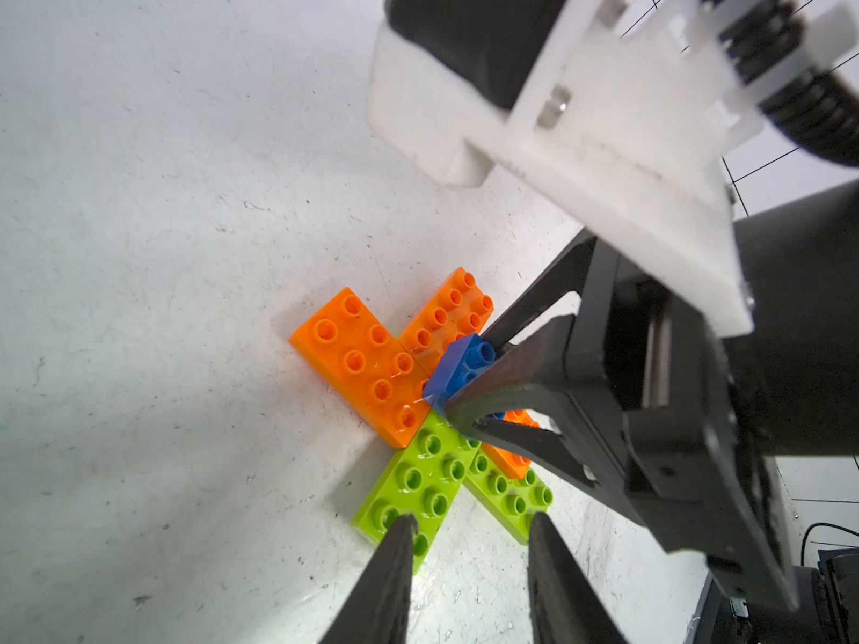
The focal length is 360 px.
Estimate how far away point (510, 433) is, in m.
0.137
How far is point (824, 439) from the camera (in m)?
0.072
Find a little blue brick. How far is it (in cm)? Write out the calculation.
Pixel: (462, 368)
Edge pixels: (429, 404), (483, 340)
Span in the image = sqrt((483 - 429)**2 + (404 - 340)**2) = 84 px
Actual span ~ 3.4 cm
Distance = focal length * actual span / span in the image = 360 * 3.4 / 84 = 14.6 cm
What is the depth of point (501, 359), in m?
0.120
